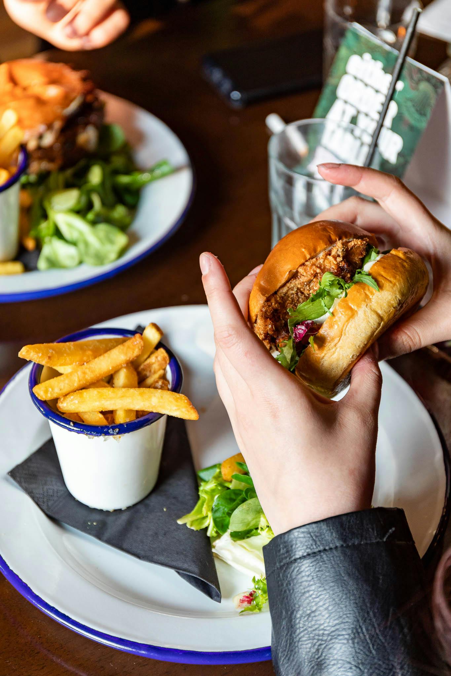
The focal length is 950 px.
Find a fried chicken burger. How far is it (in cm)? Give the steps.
Position in the image: (331, 299)
Edge pixels: (269, 349), (408, 249)
Span in pixels = sqrt((408 - 269)^2 + (349 - 249)^2) = 171 px
Real span ≈ 9.6 cm
Depth = focal length * real span / span in pixels = 950 * 9.6 / 171 = 53.3 cm
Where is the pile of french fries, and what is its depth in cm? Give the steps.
Position in the image: (108, 378)
Edge pixels: (19, 355), (188, 399)
Span in pixels = sqrt((188 - 19)^2 + (399 - 355)^2) = 175 px
Real span ≈ 9.7 cm
Depth = focal length * real span / span in pixels = 950 * 9.7 / 175 = 52.7 cm
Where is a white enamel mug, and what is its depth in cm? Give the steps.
Position in the image: (107, 446)
Edge pixels: (88, 330), (119, 508)
Span in pixels = sqrt((119 - 88)^2 + (508 - 330)^2) = 181 px
Real span ≈ 10.2 cm
Depth = focal length * real span / span in pixels = 950 * 10.2 / 181 = 53.5 cm
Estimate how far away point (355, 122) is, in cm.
73.1
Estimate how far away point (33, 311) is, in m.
0.675
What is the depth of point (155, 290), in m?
0.697
